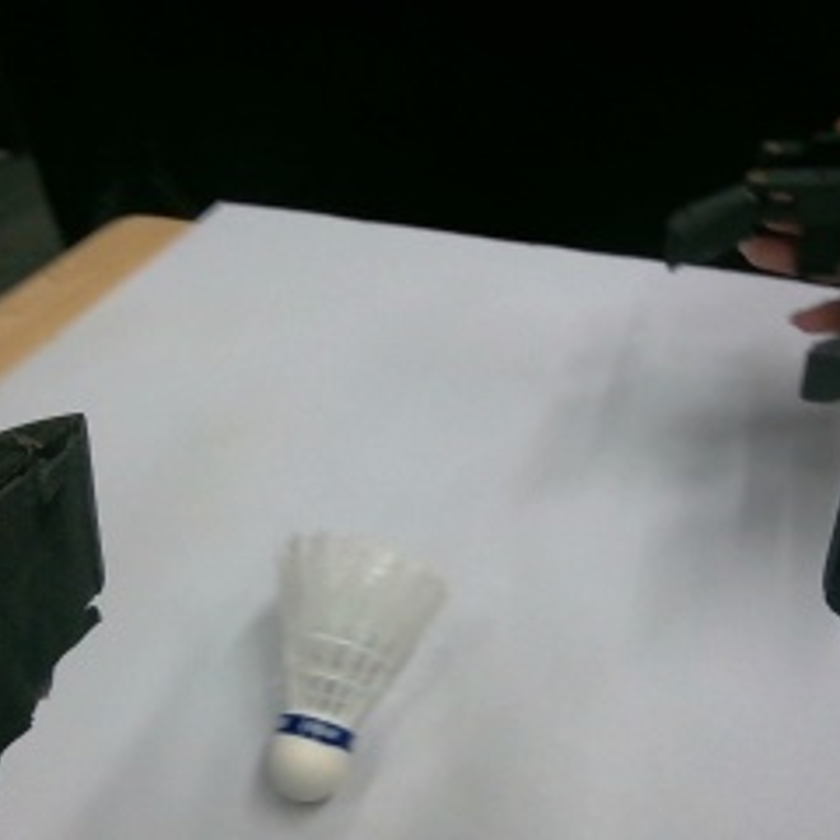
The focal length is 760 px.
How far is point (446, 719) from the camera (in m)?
0.265
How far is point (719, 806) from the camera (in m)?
0.239
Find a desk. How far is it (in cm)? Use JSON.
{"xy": [526, 383], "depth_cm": 41.1}
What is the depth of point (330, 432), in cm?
38.6
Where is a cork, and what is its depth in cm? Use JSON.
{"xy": [306, 764], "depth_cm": 23.3}
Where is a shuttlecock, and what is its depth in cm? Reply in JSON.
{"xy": [337, 663], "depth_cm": 24.6}
